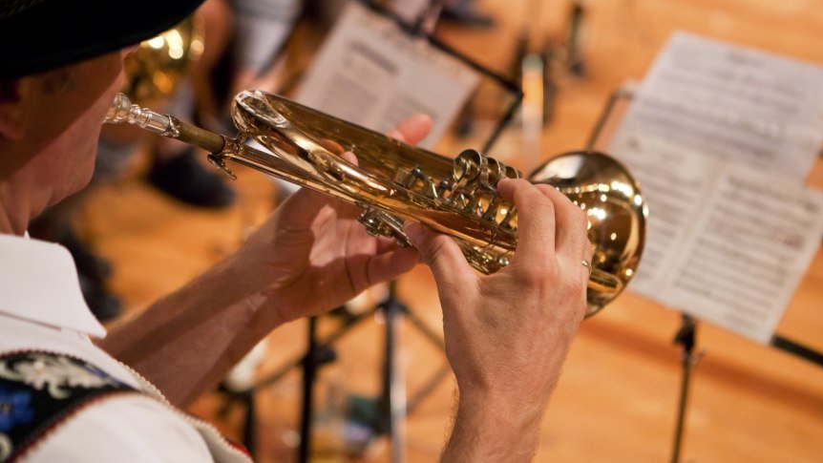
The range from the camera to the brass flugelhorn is 0.947 m.
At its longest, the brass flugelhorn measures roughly 0.400 m.
